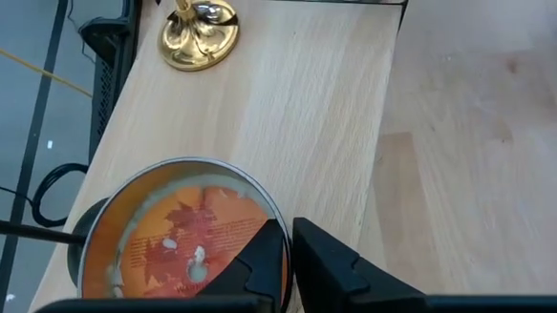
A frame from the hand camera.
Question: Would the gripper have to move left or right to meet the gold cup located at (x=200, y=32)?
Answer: left

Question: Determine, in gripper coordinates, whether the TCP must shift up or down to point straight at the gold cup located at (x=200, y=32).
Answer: up

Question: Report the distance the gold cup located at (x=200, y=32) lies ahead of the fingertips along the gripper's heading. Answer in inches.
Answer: roughly 6.0 inches

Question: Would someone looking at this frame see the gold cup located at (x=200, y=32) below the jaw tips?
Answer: no

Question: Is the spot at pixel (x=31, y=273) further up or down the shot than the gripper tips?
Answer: down

